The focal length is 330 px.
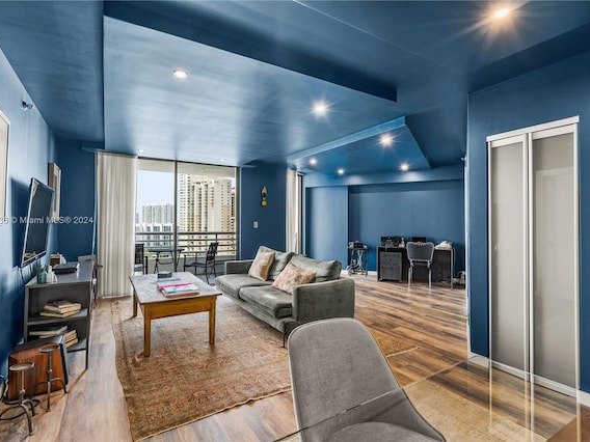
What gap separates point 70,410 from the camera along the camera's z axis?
2.22m

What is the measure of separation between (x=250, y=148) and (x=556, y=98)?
391 cm

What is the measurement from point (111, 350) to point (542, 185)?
163 inches

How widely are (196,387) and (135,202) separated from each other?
4.02 metres

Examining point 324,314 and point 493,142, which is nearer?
point 493,142

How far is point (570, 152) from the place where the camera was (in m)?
2.46

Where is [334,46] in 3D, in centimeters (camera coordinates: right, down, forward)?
(29, -127, 238)

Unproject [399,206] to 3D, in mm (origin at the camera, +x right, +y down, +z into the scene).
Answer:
(2433, -324, 7693)

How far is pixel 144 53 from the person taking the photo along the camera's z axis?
90.5 inches

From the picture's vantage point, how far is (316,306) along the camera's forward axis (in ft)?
11.2

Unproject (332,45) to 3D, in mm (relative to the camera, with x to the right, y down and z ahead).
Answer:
(271, -1263, 2364)

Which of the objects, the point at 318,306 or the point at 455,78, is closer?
the point at 455,78

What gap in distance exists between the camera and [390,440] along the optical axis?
1326mm

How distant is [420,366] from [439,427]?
121cm

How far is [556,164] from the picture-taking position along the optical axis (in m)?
2.55

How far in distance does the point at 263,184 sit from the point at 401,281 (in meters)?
3.59

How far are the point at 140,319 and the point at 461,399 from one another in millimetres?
3743

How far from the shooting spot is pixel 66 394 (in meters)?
2.41

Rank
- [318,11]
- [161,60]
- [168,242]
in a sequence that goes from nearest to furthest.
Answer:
[318,11] < [161,60] < [168,242]

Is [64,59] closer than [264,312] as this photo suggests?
Yes

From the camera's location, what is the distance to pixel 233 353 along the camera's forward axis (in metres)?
3.14

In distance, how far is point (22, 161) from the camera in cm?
289

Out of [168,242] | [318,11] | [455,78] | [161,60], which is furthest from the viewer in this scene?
[168,242]
